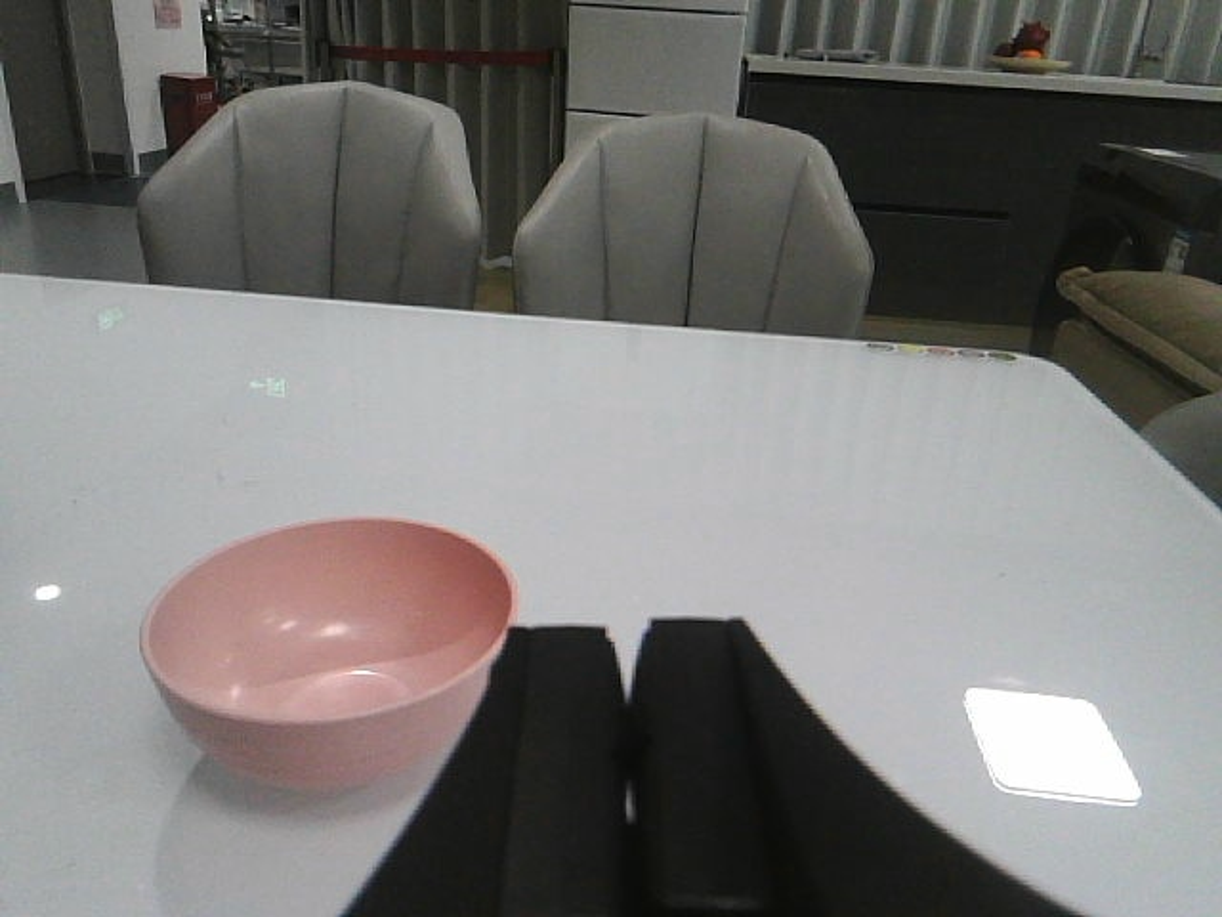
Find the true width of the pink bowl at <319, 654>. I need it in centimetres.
The pink bowl at <319, 654>: about 12.2cm.

